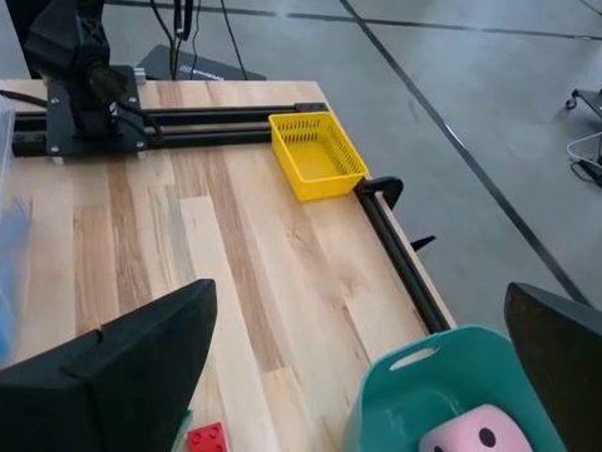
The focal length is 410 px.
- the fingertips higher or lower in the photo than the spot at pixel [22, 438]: higher
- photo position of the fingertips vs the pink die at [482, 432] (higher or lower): higher
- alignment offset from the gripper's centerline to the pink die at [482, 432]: 13.7 cm right, 25.7 cm down
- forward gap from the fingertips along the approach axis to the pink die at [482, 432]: 19.3 cm
